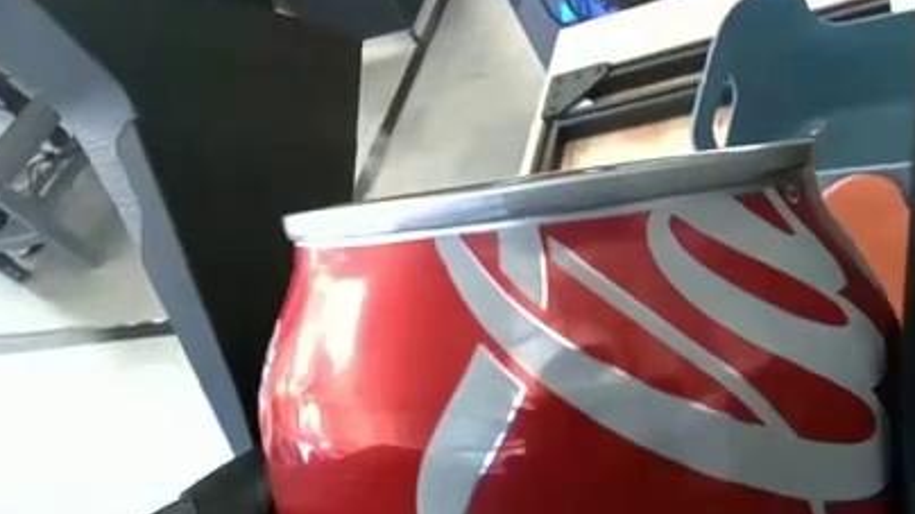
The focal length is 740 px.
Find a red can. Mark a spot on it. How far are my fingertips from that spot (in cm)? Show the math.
Where the fingertips would meet: pixel (598, 444), depth ≈ 11.0 cm
Red can: pixel (578, 424), depth ≈ 5.7 cm
Forward = object depth - fingertip depth = 5.7 - 11.0 = -5.3 cm
Right of the fingertips ≈ -0.6 cm
Down from the fingertips ≈ -1.1 cm
Straight-line distance = sqrt(forward^2 + right^2 + down^2) = sqrt((-5.3)^2 + (-0.6)^2 + (-1.1)^2) = 5.4 cm
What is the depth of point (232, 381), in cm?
9.3
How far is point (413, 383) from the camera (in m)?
0.060
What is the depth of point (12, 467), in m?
2.425
